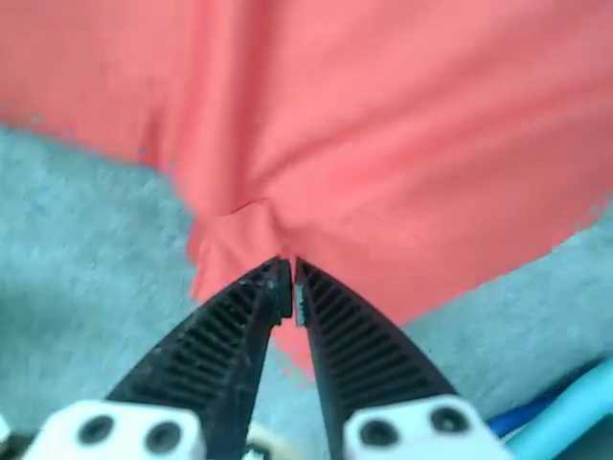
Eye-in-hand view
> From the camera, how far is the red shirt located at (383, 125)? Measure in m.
0.179 m
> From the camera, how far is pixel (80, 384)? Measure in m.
0.264 m
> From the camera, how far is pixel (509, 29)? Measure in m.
0.160 m
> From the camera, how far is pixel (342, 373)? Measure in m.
0.090 m
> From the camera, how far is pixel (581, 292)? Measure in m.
0.209 m
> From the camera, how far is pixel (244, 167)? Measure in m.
0.192 m
